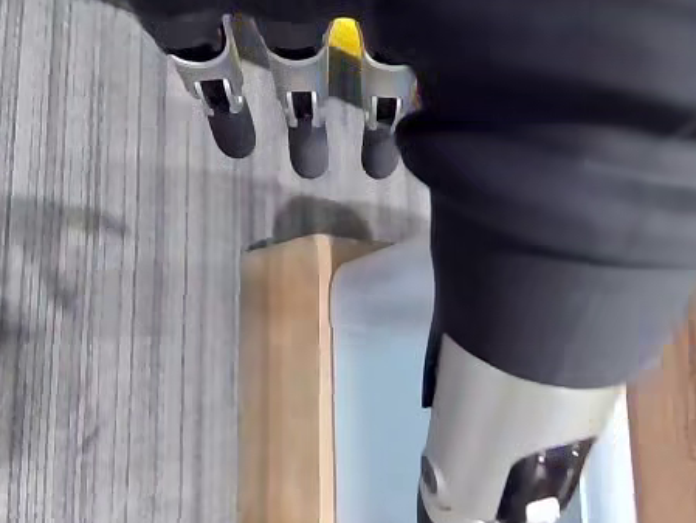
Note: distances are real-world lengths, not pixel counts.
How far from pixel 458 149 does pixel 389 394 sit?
437mm

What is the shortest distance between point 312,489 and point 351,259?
0.269 metres

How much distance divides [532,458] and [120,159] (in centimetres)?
58.2

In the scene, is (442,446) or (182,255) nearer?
(442,446)

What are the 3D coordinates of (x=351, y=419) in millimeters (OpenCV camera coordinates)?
(5, 170, 518)

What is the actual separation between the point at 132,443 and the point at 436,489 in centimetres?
52.7

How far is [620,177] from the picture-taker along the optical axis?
0.057 meters

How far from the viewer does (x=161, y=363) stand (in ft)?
1.882

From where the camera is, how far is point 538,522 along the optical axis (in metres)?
0.100

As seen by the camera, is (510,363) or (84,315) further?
(84,315)

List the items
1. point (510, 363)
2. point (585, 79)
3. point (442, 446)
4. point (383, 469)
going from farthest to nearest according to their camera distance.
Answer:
1. point (383, 469)
2. point (442, 446)
3. point (510, 363)
4. point (585, 79)

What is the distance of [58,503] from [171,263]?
25.9 centimetres

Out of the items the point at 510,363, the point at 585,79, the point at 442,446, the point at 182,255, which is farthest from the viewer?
the point at 182,255

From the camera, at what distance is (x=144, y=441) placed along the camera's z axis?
0.556 metres

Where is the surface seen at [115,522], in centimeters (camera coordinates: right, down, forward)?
(-23.8, 26.9, 53.4)

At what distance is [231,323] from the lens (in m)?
0.620

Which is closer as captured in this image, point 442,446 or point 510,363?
point 510,363

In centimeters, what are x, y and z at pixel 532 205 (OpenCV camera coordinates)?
(2.6, -0.8, 6.2)

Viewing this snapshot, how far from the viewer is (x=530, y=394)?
0.269 feet

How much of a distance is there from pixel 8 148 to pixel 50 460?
1.031 ft

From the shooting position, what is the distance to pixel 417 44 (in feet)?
0.206

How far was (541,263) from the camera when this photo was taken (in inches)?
2.65

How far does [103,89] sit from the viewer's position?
560mm
